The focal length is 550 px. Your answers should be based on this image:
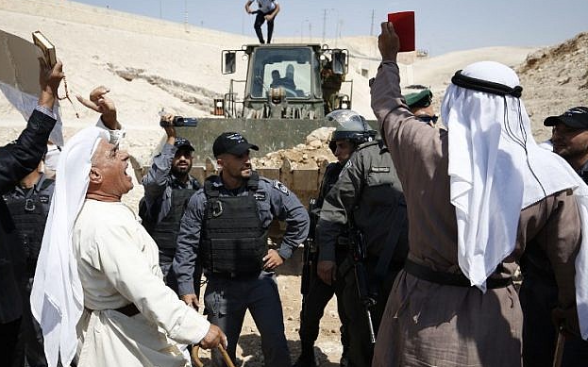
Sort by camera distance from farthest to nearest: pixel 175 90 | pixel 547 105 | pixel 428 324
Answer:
pixel 175 90 → pixel 547 105 → pixel 428 324

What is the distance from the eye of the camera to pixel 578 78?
14.1m

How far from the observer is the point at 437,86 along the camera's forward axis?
4437 cm

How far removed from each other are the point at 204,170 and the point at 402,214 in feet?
12.5

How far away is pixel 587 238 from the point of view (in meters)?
1.77

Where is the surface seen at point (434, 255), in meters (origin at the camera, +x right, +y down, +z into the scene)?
(0.48, 0.25, 1.88)

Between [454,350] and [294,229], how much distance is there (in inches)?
71.6

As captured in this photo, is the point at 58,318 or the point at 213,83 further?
the point at 213,83

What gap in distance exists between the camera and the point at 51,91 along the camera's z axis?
2.39 m

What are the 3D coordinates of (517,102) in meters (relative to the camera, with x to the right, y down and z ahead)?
(0.73, -0.26, 1.78)

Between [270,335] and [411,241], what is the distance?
1586mm

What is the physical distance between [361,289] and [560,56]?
16.1 meters

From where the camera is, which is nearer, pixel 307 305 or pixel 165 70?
pixel 307 305

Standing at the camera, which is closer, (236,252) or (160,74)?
(236,252)

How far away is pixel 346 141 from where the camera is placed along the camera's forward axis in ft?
11.9

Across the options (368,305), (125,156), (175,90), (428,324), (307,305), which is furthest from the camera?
(175,90)

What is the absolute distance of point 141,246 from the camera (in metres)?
2.19

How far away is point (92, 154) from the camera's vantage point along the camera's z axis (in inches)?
85.7

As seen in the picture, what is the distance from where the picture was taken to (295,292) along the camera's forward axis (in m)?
5.68

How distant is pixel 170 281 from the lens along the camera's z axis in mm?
3907

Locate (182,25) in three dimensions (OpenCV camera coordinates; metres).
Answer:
(-8.14, -11.52, 40.03)

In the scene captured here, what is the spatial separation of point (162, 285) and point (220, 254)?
117cm

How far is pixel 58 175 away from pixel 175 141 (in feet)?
5.64
